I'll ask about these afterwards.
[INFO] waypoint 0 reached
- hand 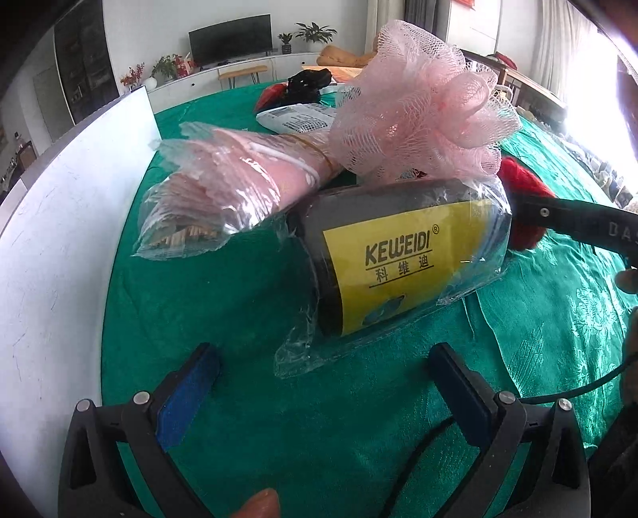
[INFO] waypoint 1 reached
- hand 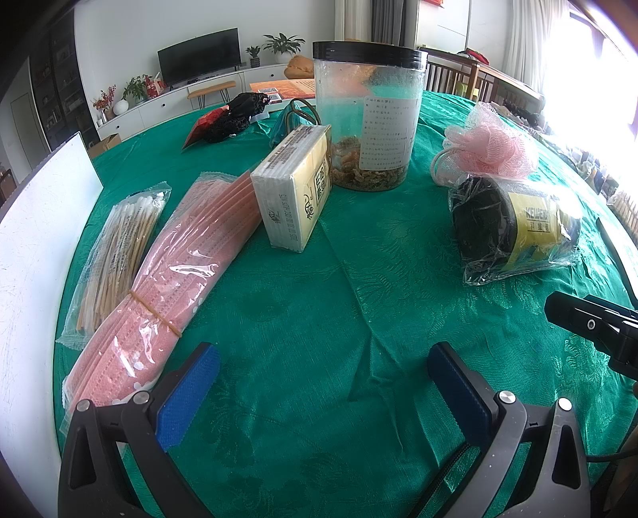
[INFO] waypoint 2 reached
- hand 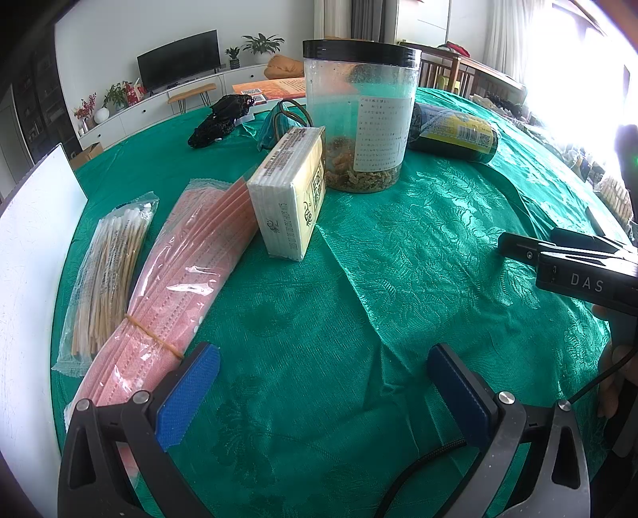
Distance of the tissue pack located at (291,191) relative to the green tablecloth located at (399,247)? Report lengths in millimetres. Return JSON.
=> {"value_mm": 80}
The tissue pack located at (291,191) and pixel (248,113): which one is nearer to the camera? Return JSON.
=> {"value": "tissue pack located at (291,191)"}
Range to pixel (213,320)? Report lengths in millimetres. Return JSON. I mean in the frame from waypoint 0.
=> {"value_mm": 131}
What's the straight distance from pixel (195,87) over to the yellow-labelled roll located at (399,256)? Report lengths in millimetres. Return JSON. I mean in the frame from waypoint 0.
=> {"value_mm": 2907}
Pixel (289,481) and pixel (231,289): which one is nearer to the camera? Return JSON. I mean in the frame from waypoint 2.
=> {"value": "pixel (289,481)"}
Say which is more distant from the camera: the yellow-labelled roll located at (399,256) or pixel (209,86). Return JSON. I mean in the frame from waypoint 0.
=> {"value": "pixel (209,86)"}
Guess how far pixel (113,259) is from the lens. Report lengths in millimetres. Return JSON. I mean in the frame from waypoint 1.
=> {"value_mm": 128}
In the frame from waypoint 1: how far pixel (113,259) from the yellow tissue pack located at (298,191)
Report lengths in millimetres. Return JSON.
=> {"value_mm": 141}
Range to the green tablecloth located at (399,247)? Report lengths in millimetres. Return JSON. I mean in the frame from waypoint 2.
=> {"value_mm": 149}
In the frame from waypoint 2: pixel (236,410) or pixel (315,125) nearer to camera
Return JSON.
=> {"value": "pixel (236,410)"}
